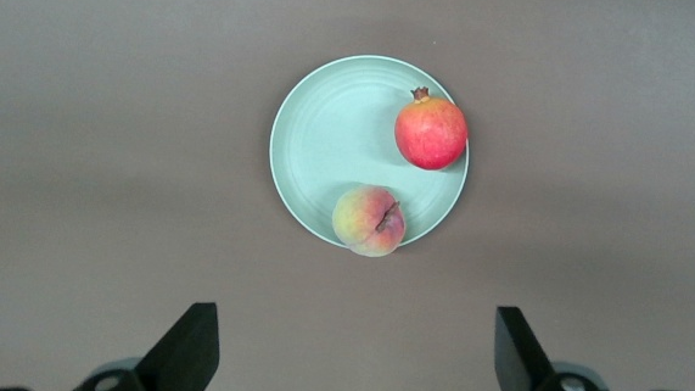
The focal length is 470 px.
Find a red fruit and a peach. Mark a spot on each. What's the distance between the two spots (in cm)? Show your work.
Red fruit: at (431, 129), depth ≈ 47.5 cm
Peach: at (369, 224), depth ≈ 49.8 cm
Difference across the image ≈ 11.8 cm
Depth difference = 49.8 − 47.5 = 2.3 cm
Total distance = √(difference across the image² + depth difference²) = √(11.8² + 2.3²) = 12.0 cm
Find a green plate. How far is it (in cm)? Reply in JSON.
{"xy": [334, 124], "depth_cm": 54.9}
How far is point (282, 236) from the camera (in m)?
0.58
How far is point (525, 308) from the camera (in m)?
0.59
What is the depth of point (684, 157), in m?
0.56
